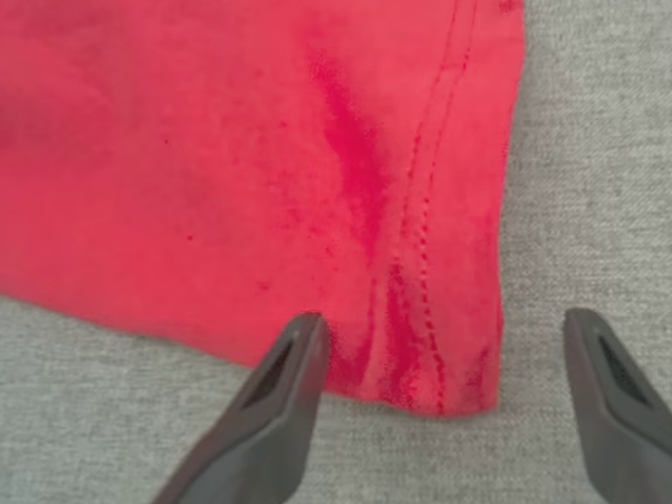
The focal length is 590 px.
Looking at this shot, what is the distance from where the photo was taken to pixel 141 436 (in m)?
0.135

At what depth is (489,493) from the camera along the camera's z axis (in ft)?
0.350

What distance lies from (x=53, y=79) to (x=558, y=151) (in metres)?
0.127

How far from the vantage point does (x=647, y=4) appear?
0.138 m

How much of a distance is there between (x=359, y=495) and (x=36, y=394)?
83mm

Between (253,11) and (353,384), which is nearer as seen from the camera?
(353,384)

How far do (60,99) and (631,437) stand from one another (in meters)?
0.152

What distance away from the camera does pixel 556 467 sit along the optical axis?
10.4 centimetres

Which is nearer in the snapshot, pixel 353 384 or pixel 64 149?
pixel 353 384

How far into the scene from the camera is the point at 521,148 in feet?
0.432

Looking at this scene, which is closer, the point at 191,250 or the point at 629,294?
the point at 629,294

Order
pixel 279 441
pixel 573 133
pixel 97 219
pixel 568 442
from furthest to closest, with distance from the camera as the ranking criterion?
pixel 97 219 → pixel 573 133 → pixel 568 442 → pixel 279 441

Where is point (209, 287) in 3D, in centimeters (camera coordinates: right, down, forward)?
(-2.7, 0.8, 13.5)

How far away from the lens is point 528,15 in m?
0.148

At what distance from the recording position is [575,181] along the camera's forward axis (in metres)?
0.124

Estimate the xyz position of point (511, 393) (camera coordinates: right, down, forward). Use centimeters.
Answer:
(3.4, 2.8, 11.2)

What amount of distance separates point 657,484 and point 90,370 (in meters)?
0.124

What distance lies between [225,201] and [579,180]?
7.8cm

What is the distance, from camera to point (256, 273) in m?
0.130

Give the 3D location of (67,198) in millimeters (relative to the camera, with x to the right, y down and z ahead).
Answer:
(-66, -13, 158)

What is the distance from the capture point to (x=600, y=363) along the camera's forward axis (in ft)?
0.278

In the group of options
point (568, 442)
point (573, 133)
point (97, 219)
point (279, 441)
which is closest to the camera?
point (279, 441)
